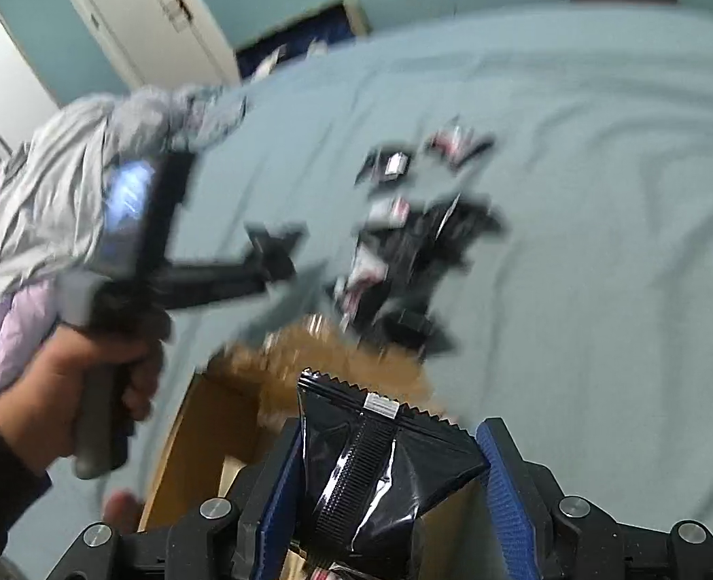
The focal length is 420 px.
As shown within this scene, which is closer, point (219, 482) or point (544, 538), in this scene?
point (544, 538)

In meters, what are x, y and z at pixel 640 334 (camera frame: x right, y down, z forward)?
(0.183, 0.026, 0.226)

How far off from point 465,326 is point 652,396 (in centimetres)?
13.8

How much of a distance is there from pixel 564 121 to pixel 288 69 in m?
0.80

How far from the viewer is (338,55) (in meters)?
0.88

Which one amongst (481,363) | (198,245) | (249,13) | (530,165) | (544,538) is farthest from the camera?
(249,13)

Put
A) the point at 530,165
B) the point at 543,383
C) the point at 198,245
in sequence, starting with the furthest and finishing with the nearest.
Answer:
the point at 198,245, the point at 530,165, the point at 543,383

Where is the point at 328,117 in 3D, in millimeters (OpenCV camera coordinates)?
(-48, -273, 627)

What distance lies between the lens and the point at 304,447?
0.10 m

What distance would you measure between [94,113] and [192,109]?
26.2 centimetres

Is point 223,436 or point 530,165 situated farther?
point 530,165

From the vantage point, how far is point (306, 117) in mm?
672

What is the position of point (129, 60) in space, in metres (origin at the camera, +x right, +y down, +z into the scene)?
(-1.504, -1.510, 2.147)

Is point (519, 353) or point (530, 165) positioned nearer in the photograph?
point (519, 353)

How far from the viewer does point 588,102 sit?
401mm

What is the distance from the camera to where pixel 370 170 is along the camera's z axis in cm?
43.3

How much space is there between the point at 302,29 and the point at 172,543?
203.9 centimetres

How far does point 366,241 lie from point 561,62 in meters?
0.42

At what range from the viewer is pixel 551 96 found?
436 millimetres

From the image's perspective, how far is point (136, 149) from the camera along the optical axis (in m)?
0.75

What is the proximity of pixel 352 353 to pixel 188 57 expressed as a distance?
8.318 feet

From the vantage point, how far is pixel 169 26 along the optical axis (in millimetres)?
1899

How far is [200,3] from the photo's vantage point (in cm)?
173.9
